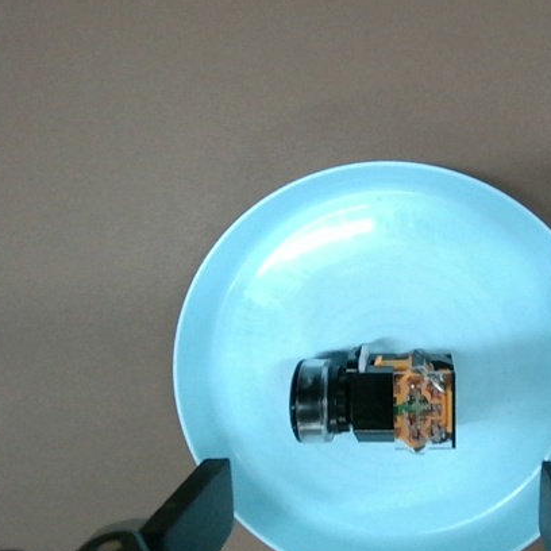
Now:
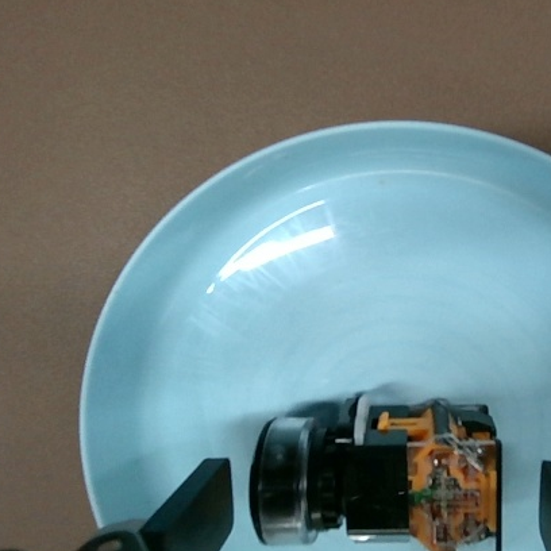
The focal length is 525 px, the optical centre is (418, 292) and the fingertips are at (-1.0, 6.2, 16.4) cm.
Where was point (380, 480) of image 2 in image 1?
[376, 398]
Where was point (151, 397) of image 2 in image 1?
[218, 347]
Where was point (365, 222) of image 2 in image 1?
[368, 226]
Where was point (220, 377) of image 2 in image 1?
[266, 333]
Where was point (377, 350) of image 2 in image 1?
[375, 314]
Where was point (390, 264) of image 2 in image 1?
[385, 255]
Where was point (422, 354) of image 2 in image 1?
[406, 318]
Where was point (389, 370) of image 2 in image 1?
[383, 328]
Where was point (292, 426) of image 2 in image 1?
[316, 364]
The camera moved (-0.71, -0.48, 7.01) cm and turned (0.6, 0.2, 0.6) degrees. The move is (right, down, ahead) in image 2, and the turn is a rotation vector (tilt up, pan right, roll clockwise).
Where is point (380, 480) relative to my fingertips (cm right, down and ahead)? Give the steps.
Same point in image 1: (376, 398)
Lens distortion: small
Without the rotation = (376, 398) rotated by (-0.6, -0.2, -0.6) degrees = (375, 404)
Shift in y = 404 - 480 = -76 px
Pixels from centre = 404 - 292 = 112 px
Depth = (focal length * move down - pixels from centre * move ahead) / shift = (525 * (-0.48) - 112 * 7.01) / (-76) = (-252 - 785.12) / (-76) = -1037.12 / (-76) = 13.6 cm
Right of the camera = (x - centre x) * depth / focal length = (380 - 418) * 13.6 / 525 = -1.0 cm
Down from the camera = (y - centre y) * depth / focal length = (480 - 292) * 13.6 / 525 = 4.9 cm
From the fingertips = (right, down, depth) - fingertips = (-1.0, 4.9, 13.6) - (-1.0, 6.2, 16.4) = (0.0, -1.3, -2.8) cm
Between the fingers? maybe
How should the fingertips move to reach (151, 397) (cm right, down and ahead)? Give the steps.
Same point in image 1: (218, 347)
Lens distortion: small
Without the rotation = (218, 347) rotated by (-0.6, -0.2, -0.6) degrees = (216, 355)
Shift in x = 216 - 151 = 65 px
Pixels from centre = 216 - 418 = -202 px
Depth = (focal length * move right - pixels from centre * move ahead) / shift = (525 * (-0.71) - (-202) * 7.01) / 65 = (-372.75 - (-1416.02)) / 65 = 1043.27 / 65 = 16.1 cm
Right of the camera = (x - centre x) * depth / focal length = (151 - 418) * 16.1 / 525 = -8.2 cm
Down from the camera = (y - centre y) * depth / focal length = (397 - 292) * 16.1 / 525 = 3.2 cm
From the fingertips = (right, down, depth) - fingertips = (-8.2, 3.2, 16.1) - (-1.0, 6.2, 16.4) = (-7.2, -3.0, -0.3) cm
Between the fingers? no
